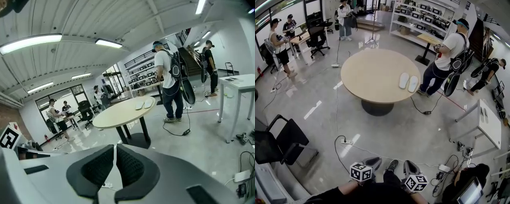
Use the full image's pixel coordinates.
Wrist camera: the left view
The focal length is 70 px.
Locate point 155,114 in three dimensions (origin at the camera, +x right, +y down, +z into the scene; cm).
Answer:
(103.5, 44.0, 269.6)

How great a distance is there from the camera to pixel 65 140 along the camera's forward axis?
2.75 metres

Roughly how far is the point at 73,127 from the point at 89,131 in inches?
65.18

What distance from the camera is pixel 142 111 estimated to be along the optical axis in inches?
37.95

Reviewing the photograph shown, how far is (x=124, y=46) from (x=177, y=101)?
437.5 cm

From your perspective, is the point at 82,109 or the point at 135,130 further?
the point at 82,109

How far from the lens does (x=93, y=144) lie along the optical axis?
6.709 feet

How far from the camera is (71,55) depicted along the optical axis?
2.51 metres

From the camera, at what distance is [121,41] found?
9.018 feet

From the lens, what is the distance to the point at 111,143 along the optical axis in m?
1.94

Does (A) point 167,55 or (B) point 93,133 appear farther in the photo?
(B) point 93,133

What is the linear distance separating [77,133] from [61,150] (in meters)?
1.22

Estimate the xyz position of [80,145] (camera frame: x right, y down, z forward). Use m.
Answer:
(-1.678, 1.622, 2.143)

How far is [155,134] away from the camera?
5.837 feet

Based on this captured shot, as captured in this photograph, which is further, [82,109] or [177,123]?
[82,109]

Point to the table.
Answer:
[121,114]

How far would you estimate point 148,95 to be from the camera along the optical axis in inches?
178.09

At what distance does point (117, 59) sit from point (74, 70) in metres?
3.24
